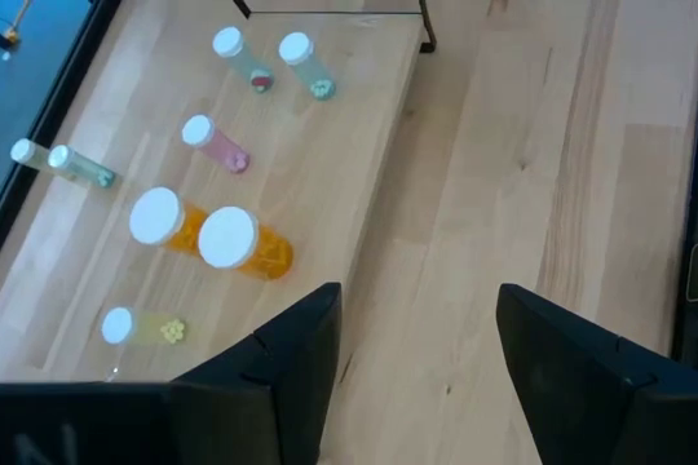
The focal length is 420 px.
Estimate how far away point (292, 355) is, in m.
0.07
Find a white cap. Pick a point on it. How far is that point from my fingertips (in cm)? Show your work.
Where the fingertips would meet: at (420, 309), depth ≈ 11.0 cm
White cap: at (229, 233), depth ≈ 29.6 cm
Ahead = object depth - fingertip depth = 29.6 - 11.0 = 18.6 cm
Right of the fingertips ≈ -11.8 cm
Down from the fingertips ≈ -2.1 cm
Distance = √(ahead² + right² + down²) = √(18.6² + (-11.8)² + (-2.1)²) = 22.1 cm
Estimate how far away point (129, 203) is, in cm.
47.9
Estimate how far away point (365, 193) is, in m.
0.35
